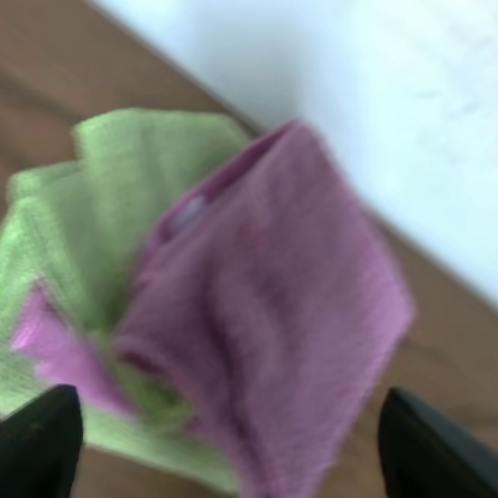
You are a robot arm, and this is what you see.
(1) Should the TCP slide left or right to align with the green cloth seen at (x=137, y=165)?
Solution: left
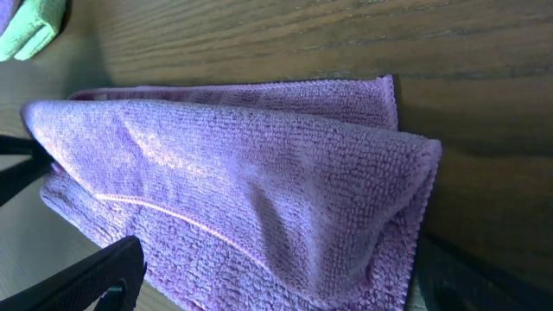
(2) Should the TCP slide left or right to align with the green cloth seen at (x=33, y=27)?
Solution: left
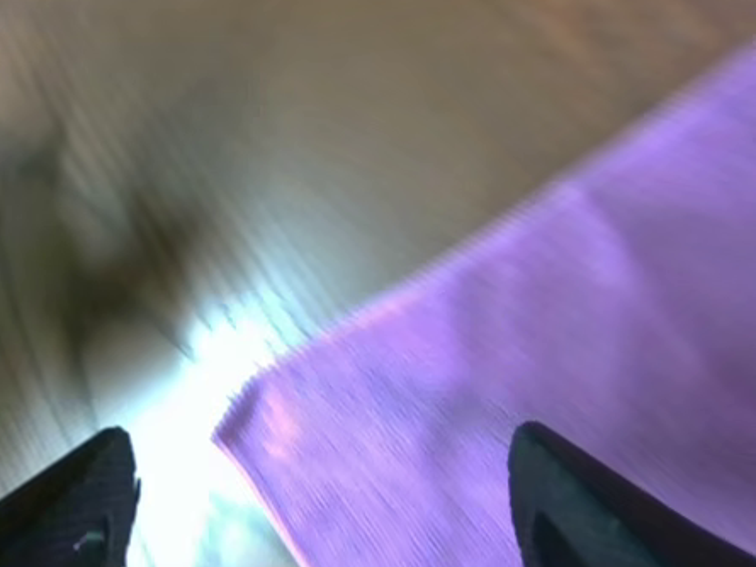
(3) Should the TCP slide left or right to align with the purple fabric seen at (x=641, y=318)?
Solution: right
